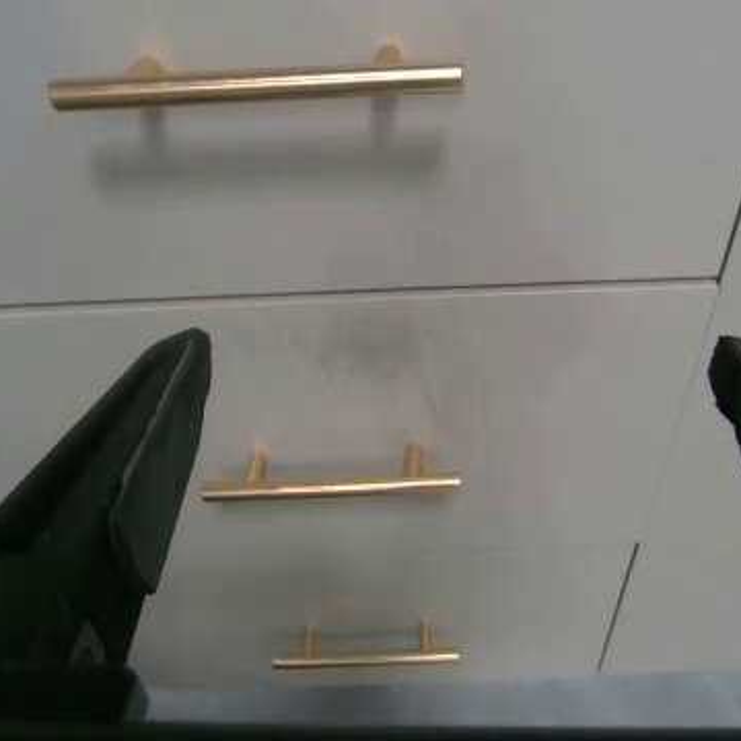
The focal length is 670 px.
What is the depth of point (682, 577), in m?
0.494
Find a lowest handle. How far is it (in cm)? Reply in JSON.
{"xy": [369, 657], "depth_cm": 54.0}
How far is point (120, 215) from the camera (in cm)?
27.0
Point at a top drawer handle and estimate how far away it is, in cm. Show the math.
Position in the image: (256, 87)
Edge pixels: (49, 85), (461, 66)
Size in the image = sqrt((461 - 49)**2 + (85 - 66)**2) = 412 px
Actual size ~ 13.0 cm
Depth = focal length * actual size / size in the image = 670 * 13.0 / 412 = 21.1 cm
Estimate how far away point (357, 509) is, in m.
0.411
